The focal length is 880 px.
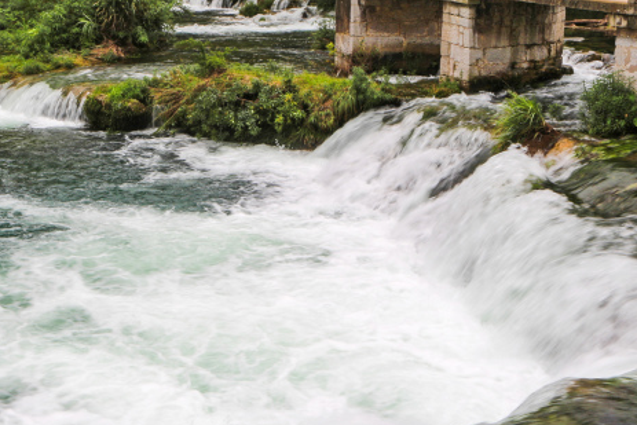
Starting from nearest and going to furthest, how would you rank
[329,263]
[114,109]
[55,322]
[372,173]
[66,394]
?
[66,394], [55,322], [329,263], [372,173], [114,109]

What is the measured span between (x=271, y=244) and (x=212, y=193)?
2665 mm

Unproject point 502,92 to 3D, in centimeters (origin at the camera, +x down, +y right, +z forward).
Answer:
(-264, 396, 1969)

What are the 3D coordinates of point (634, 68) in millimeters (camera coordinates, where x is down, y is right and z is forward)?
(-2394, 5102, 15024)

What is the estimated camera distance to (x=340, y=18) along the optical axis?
23.5 meters

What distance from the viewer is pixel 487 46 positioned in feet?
64.4

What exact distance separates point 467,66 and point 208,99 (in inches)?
223

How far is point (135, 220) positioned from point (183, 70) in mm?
7625

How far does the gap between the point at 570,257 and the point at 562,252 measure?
214 millimetres

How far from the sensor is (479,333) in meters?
10.7

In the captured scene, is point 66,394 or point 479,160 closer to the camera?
point 66,394

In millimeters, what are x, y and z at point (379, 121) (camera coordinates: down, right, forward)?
(-1790, 1155, 17423)

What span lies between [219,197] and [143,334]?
18.4 ft

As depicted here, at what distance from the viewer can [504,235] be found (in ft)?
39.9

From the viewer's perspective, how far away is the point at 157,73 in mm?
22020

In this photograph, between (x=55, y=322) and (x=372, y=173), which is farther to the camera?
(x=372, y=173)

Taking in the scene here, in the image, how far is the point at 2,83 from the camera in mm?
22712

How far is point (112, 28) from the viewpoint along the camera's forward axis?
82.2 ft

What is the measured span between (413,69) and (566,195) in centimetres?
1108

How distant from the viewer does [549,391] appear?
777 cm

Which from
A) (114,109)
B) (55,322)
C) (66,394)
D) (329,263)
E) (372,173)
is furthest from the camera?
(114,109)

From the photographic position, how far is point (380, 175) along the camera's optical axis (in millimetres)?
15886

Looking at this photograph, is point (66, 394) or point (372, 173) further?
point (372, 173)
